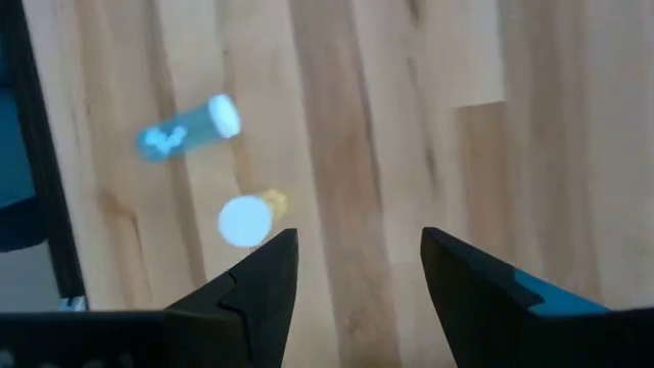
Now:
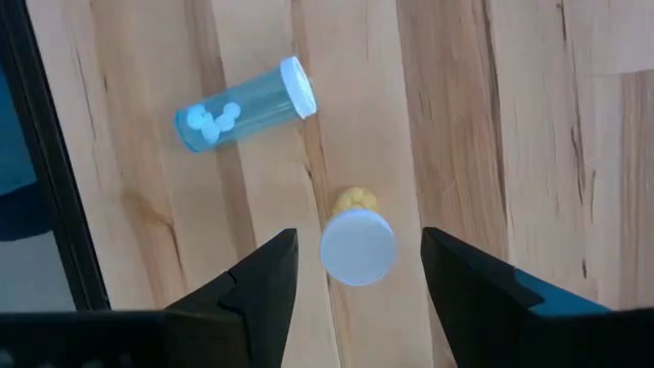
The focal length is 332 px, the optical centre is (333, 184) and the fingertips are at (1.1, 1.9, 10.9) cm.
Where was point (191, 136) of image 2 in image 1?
[149, 150]
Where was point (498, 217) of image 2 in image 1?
[374, 207]
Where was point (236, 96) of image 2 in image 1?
[183, 121]
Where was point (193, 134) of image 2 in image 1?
[150, 149]
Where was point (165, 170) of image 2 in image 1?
[130, 175]
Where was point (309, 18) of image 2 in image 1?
[235, 66]
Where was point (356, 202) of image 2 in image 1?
[270, 200]
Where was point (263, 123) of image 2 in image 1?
[203, 140]
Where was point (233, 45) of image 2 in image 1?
[182, 83]
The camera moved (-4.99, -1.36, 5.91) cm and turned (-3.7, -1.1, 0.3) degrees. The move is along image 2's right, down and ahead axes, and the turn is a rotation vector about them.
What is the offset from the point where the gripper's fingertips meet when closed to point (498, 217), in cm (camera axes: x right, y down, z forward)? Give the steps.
Match in image 1: (374, 207)
Lens distortion: small
Corrected for the turn = (374, 207) rotated by (3.7, 1.1, -0.3) degrees = (380, 185)
Parallax in x = 380 − 498 = -118 px
Pixels from centre = 380 − 333 = 47 px
Depth = (focal length × move right − pixels from centre × move ahead) ÷ parallax = (332 × (-4.99) − 47 × 5.91) ÷ (-118) = (-1656.68 − 277.77) ÷ (-118) = -1934.45 ÷ (-118) = 16.4 cm
Right of the camera = (x − centre x) × depth ÷ focal length = (498 − 333) × 16.4 ÷ 332 = 8.2 cm
Down from the camera = (y − centre y) × depth ÷ focal length = (217 − 184) × 16.4 ÷ 332 = 1.6 cm
Offset = (right, down, depth) − fingertips = (8.2, 1.6, 16.4) − (1.1, 1.9, 10.9) = (7.1, -0.3, 5.5) cm
Would closing now pinch that exact spot? no
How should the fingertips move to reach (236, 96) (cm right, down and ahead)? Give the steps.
Match in image 1: (183, 121)
Lens distortion: small
Corrected for the turn = (183, 121) rotated by (3.7, 1.1, -0.3) degrees = (188, 100)
Parallax in x = 188 − 236 = -48 px
Pixels from centre = 188 − 333 = -145 px
Depth = (focal length × move right − pixels from centre × move ahead) ÷ parallax = (332 × (-4.99) − (-145) × 5.91) ÷ (-48) = (-1656.68 − (-856.95)) ÷ (-48) = -799.73 ÷ (-48) = 16.7 cm
Right of the camera = (x − centre x) × depth ÷ focal length = (236 − 333) × 16.7 ÷ 332 = -4.9 cm
Down from the camera = (y − centre y) × depth ÷ focal length = (96 − 184) × 16.7 ÷ 332 = -4.4 cm
Offset = (right, down, depth) − fingertips = (-4.9, -4.4, 16.7) − (1.1, 1.9, 10.9) = (-6.0, -6.3, 5.8) cm
Would closing now pinch that exact spot? no
